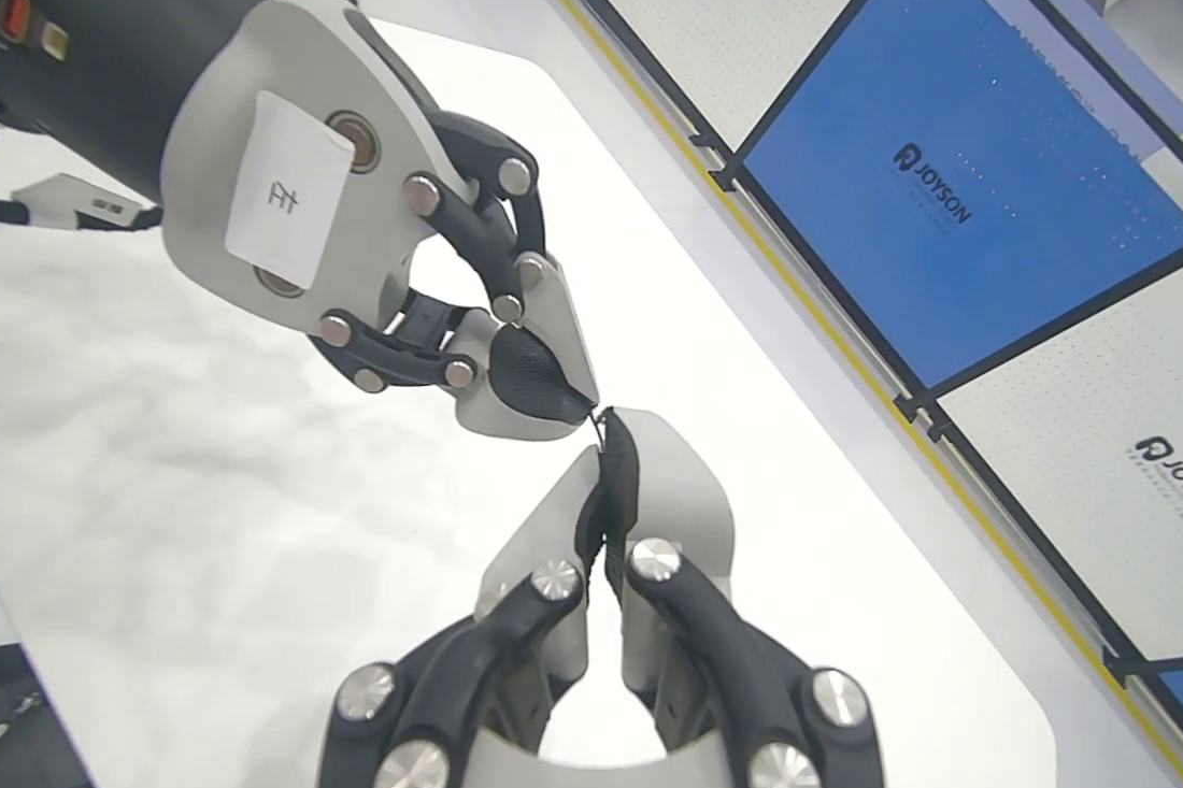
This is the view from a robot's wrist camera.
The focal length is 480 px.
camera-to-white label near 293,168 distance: 4.4 inches
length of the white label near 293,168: 1.6 inches
